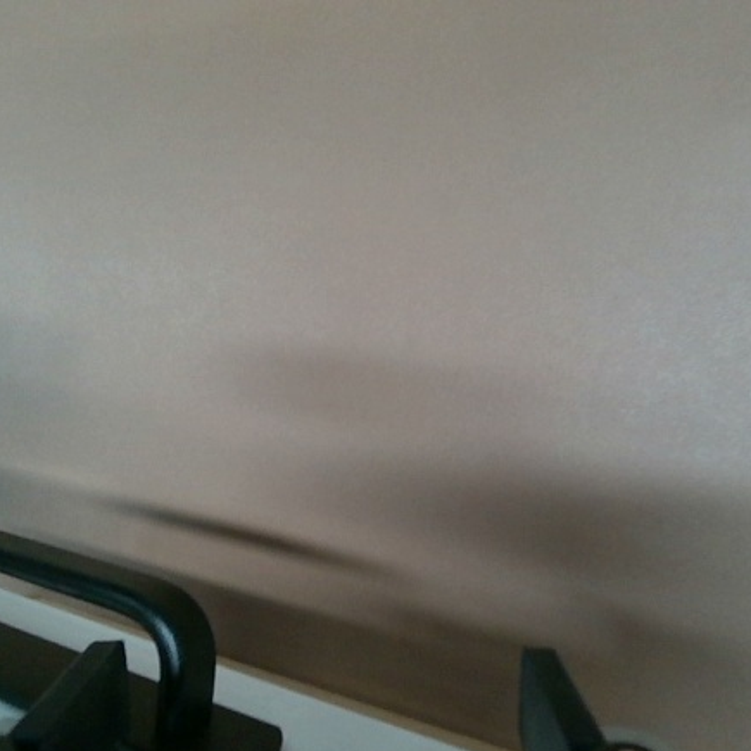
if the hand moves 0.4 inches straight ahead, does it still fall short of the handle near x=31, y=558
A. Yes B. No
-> A.
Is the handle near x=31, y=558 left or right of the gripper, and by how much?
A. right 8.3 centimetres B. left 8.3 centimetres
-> B.
